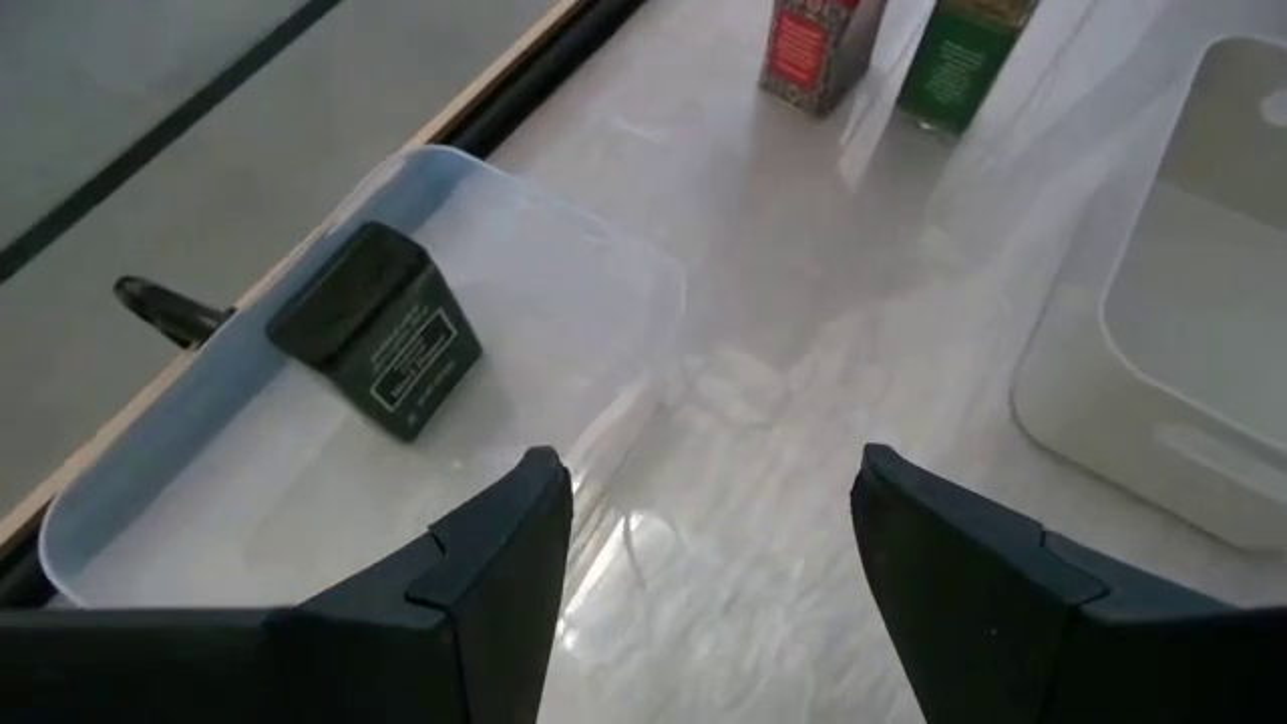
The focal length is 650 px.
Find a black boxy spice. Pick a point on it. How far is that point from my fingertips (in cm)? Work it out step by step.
Where the fingertips would meet: pixel (709, 484), depth ~ 11.0 cm
Black boxy spice: pixel (379, 326), depth ~ 23.4 cm
Ahead = object depth - fingertip depth = 23.4 - 11.0 = 12.4 cm
Right of the fingertips ~ -10.7 cm
Down from the fingertips ~ -3.5 cm
Total distance = sqrt(ahead**2 + right**2 + down**2) = sqrt(12.4**2 + (-10.7)**2 + (-3.5)**2) = 16.7 cm
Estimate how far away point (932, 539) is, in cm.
8.0
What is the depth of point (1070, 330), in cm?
25.2
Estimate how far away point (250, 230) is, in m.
1.36
